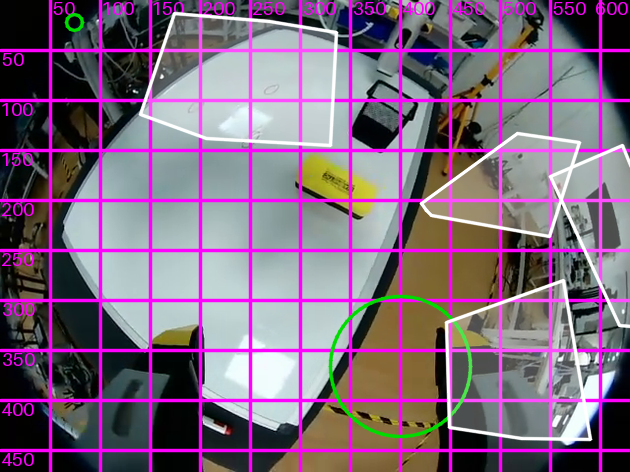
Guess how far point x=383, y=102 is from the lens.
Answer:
roughly 24.2 cm
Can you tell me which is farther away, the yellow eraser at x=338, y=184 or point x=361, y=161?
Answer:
point x=361, y=161
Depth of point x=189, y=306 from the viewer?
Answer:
roughly 21.7 cm
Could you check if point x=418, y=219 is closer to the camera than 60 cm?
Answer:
nope
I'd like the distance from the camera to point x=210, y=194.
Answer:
roughly 25.6 cm
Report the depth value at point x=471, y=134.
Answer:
roughly 141.8 cm
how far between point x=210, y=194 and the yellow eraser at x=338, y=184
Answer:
roughly 17.8 cm
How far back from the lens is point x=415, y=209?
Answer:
roughly 33.4 cm
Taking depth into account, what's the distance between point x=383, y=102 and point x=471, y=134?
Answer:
roughly 198.5 cm
